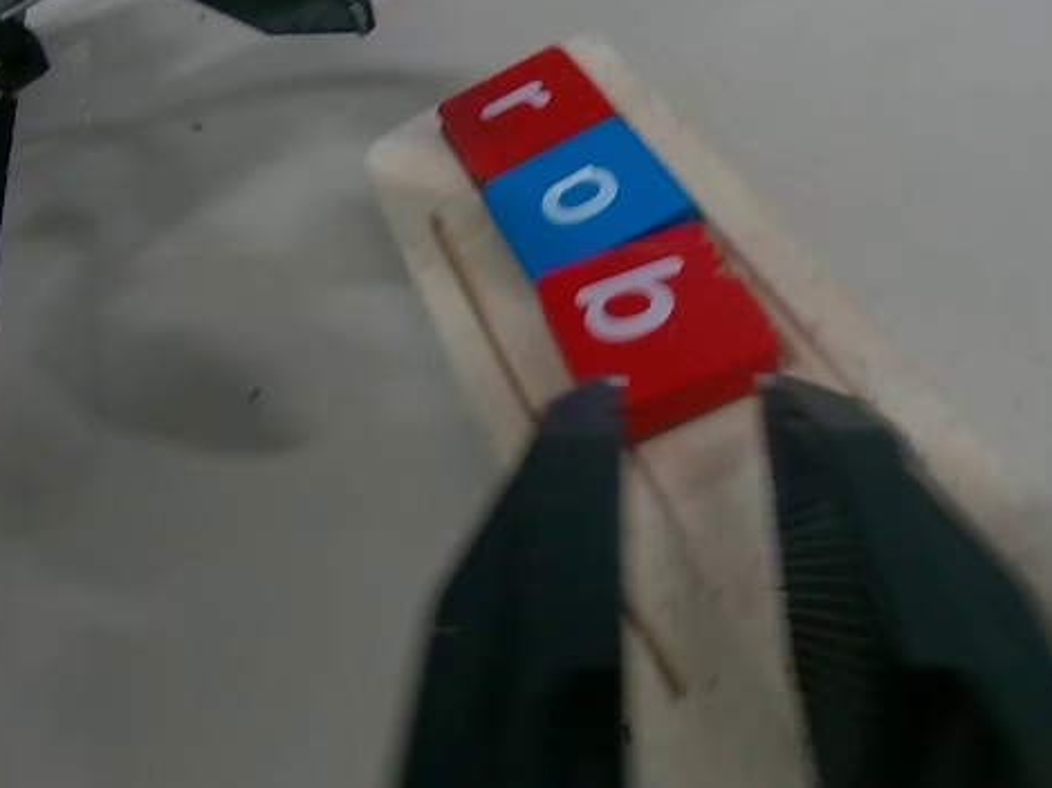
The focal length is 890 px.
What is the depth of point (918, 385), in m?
0.124
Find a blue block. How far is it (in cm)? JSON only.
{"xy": [597, 191], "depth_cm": 15.6}
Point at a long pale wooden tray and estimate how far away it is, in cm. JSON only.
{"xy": [707, 672], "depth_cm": 10.2}
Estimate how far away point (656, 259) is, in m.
0.141
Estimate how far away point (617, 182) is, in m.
0.155
